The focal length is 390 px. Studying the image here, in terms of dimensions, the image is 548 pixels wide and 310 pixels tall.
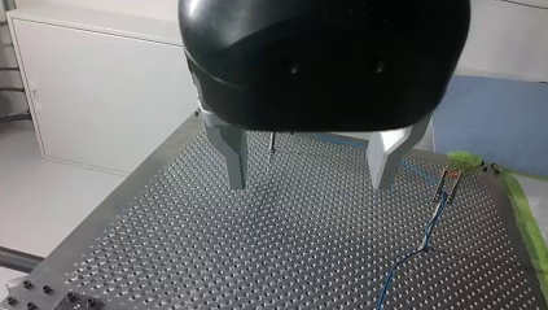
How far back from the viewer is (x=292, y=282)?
0.611 meters

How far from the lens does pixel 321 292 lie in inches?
23.60

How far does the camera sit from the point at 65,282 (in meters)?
0.570

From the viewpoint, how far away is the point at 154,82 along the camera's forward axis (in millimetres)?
1644

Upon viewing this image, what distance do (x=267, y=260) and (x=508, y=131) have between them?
0.926 meters

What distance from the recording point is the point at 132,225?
27.08 inches

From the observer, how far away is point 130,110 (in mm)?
1746

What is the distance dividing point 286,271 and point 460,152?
25.20 inches

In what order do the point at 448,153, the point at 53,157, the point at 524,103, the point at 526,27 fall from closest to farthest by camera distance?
1. the point at 448,153
2. the point at 524,103
3. the point at 526,27
4. the point at 53,157

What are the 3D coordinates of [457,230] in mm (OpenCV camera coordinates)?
(362, 148, 768)

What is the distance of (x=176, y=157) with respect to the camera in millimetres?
892

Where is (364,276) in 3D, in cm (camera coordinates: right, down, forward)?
(14.8, 19.9, 63.7)

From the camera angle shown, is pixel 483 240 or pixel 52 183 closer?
pixel 483 240

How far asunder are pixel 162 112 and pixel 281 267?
1237 millimetres

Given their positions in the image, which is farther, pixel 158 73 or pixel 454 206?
pixel 158 73

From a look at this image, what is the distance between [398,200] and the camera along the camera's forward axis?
83.6 cm

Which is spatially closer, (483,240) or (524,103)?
(483,240)

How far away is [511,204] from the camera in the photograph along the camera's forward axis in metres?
0.867

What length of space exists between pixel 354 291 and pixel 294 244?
13.0cm

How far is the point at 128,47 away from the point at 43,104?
585mm

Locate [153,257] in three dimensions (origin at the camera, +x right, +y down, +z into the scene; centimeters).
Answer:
(-19.2, 16.3, 62.7)

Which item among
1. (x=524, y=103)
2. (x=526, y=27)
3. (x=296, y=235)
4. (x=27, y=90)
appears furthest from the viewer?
(x=27, y=90)

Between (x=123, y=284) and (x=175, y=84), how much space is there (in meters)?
1.167
